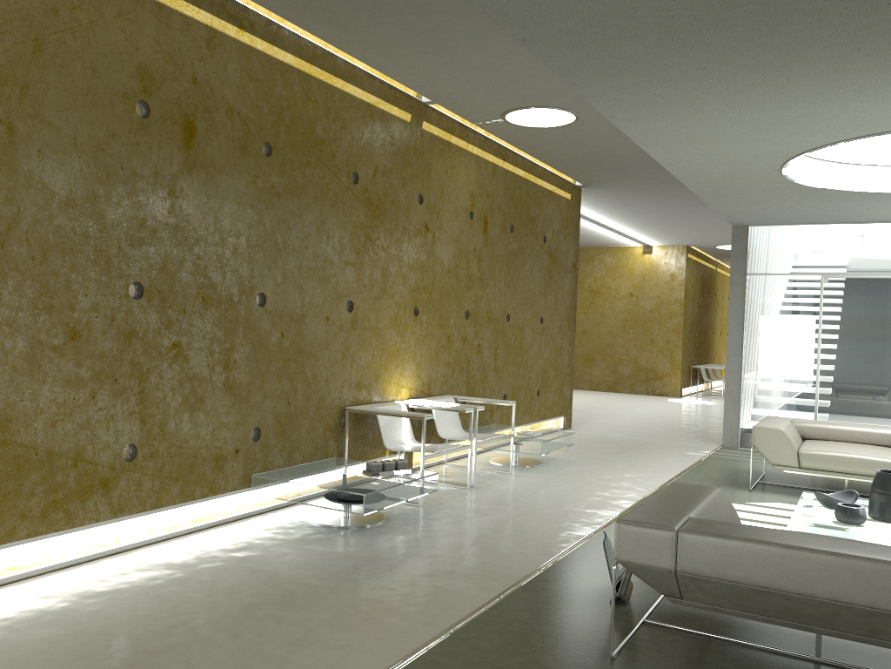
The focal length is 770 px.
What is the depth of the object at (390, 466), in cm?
528.6
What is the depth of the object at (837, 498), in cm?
520.7
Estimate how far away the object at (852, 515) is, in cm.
482.5
